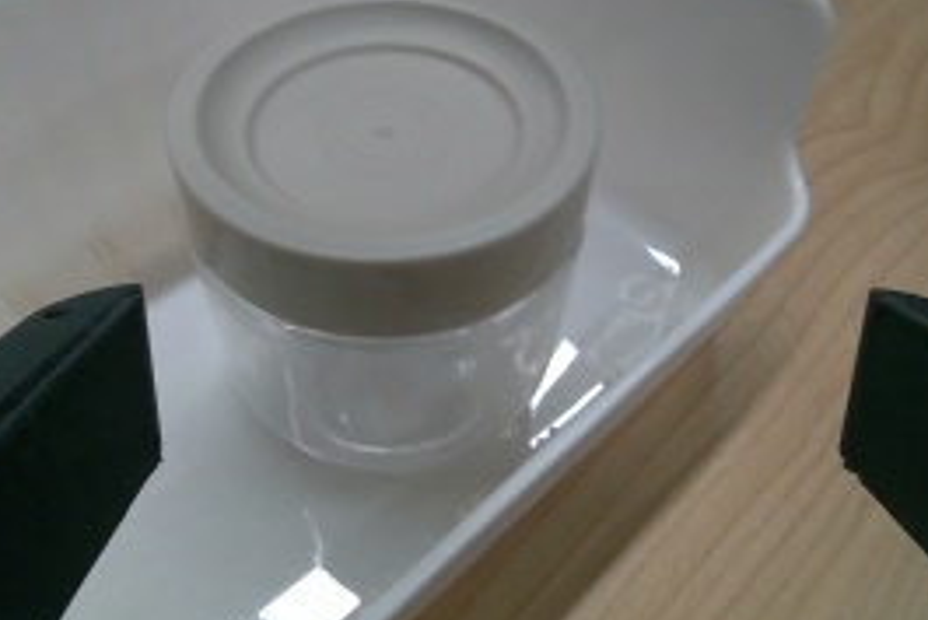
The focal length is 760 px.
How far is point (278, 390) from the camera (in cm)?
15.4
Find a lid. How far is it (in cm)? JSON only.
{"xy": [386, 138], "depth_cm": 14.3}
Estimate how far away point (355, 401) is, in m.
0.147
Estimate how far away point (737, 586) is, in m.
0.175
